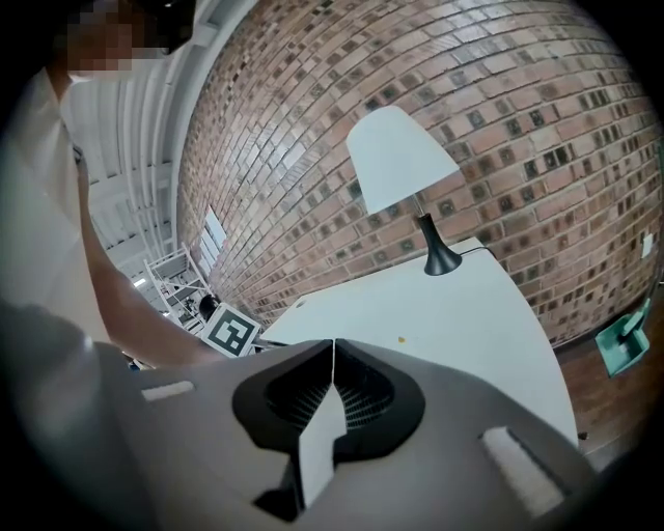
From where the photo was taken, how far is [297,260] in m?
0.756

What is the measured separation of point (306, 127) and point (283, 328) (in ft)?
2.460

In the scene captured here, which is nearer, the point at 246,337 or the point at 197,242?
the point at 246,337

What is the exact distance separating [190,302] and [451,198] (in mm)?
2878

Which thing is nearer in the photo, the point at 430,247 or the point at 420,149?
the point at 420,149

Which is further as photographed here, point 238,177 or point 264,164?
point 238,177

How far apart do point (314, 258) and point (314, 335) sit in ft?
1.201

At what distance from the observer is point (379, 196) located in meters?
0.273

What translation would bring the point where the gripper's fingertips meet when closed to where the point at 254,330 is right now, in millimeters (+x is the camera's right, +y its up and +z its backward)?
(-109, -45, -101)

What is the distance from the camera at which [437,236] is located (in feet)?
1.058

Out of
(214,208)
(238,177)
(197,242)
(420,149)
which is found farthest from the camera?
(197,242)

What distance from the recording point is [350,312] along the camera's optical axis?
0.415m

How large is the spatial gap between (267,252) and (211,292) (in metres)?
1.773

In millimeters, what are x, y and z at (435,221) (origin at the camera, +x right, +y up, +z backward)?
(302, 126, -407)

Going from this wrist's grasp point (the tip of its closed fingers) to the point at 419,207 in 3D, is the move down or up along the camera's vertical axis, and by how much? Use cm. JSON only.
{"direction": "up", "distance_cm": 18.1}

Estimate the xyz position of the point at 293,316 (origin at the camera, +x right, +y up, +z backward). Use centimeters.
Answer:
(-16.9, -22.3, -63.0)

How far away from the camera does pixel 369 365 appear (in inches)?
2.79

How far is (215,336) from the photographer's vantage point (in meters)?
0.177

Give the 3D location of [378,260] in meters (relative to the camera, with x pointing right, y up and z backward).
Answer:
(0.163, 0.011, -0.554)

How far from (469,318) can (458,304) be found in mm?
41

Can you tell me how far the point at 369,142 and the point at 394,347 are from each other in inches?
14.28

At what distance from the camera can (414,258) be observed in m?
0.485

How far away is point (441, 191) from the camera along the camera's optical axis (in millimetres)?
363

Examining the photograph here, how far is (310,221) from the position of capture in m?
0.617

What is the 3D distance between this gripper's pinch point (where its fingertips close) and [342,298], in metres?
0.430

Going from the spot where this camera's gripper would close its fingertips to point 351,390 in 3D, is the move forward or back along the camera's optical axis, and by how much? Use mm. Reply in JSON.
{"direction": "back", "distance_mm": 23}

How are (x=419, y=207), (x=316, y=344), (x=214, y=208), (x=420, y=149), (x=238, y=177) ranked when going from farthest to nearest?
(x=214, y=208), (x=238, y=177), (x=419, y=207), (x=420, y=149), (x=316, y=344)
